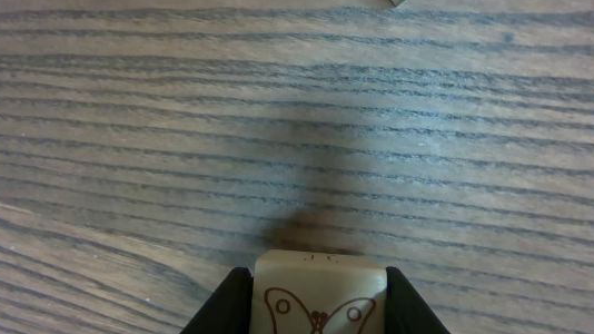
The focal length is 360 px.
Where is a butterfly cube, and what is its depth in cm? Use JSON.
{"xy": [319, 290], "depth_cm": 8.0}
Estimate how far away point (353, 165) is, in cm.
12.8
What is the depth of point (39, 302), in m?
0.136
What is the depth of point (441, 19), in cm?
12.7
